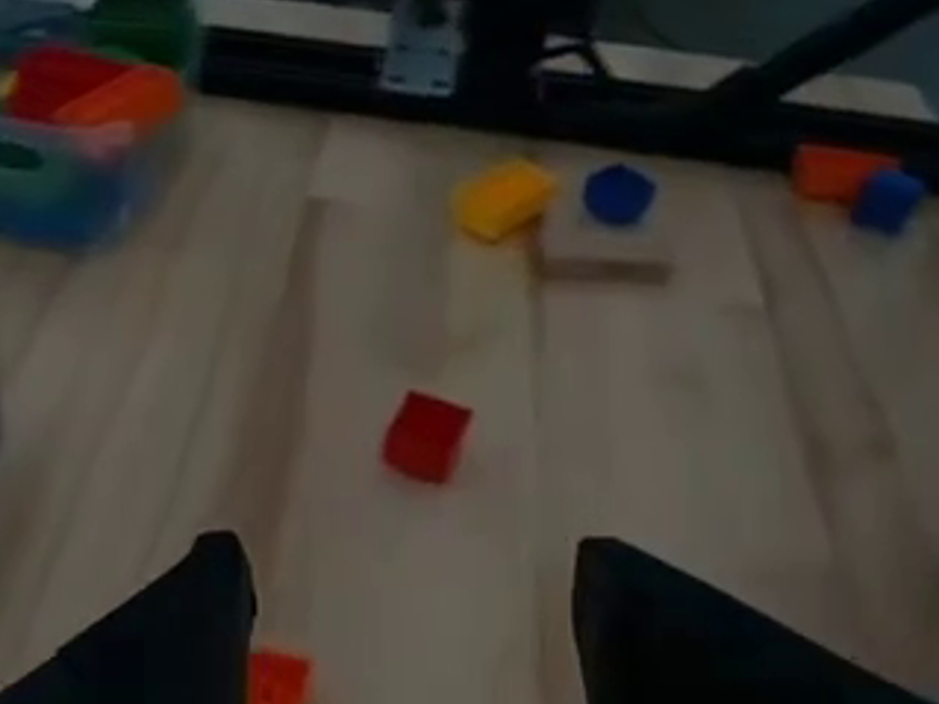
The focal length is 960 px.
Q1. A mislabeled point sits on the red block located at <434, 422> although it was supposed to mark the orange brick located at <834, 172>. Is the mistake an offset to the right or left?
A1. left

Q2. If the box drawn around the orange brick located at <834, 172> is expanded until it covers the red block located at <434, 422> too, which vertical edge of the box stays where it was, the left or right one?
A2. right

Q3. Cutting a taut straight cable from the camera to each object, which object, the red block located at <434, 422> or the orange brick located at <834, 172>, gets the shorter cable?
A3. the red block

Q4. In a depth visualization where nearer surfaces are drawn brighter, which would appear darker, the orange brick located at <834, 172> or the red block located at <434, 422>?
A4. the orange brick

